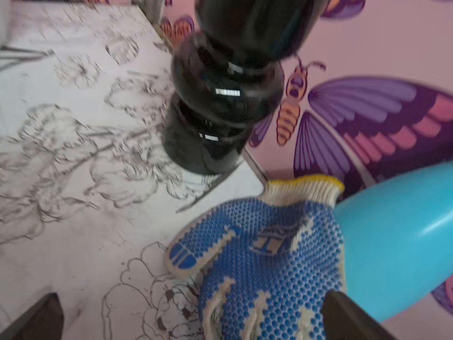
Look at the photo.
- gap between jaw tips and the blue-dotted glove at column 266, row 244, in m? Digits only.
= 0.140
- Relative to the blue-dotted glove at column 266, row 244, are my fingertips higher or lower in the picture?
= lower
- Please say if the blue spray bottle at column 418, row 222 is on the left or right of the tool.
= right
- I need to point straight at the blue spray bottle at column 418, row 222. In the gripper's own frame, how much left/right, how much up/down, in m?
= 0.148 to the right / 0.029 down
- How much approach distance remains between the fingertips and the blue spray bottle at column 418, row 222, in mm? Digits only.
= 80
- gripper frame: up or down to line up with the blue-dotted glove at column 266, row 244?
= down
